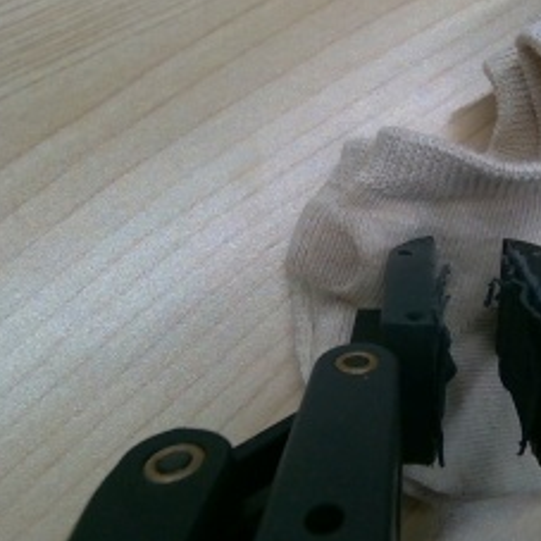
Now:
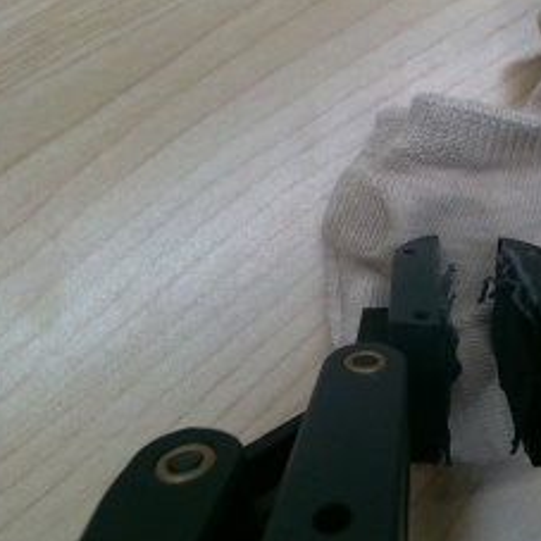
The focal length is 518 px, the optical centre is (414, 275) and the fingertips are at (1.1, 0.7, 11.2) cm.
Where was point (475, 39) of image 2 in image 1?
[421, 80]
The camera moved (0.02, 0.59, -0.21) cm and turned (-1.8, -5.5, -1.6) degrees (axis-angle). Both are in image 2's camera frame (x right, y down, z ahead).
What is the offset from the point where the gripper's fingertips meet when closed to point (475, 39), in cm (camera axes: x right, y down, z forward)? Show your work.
Same point in image 1: (421, 80)
Lens distortion: small
With the camera's turn undone = (421, 80) rotated by (1.8, 5.5, 1.6) degrees = (477, 61)
Disparity in y = 61 − 39 = 22 px
Pixels from centre = 61 − 275 = -214 px
Depth = (focal length × move down − pixels from centre × move ahead) ÷ disparity = (518 × 0.59 − (-214) × (-0.21)) ÷ 22 = (305.62 − 44.94) ÷ 22 = 260.68 ÷ 22 = 11.8 cm
Right of the camera = (x − centre x) × depth ÷ focal length = (475 − 414) × 11.8 ÷ 518 = 1.4 cm
Down from the camera = (y − centre y) × depth ÷ focal length = (39 − 275) × 11.8 ÷ 518 = -5.4 cm
Offset = (right, down, depth) − fingertips = (1.4, -5.4, 11.8) − (1.1, 0.7, 11.2) = (0.3, -6.1, 0.6) cm
If I closed now, would that point be between the fingertips? no
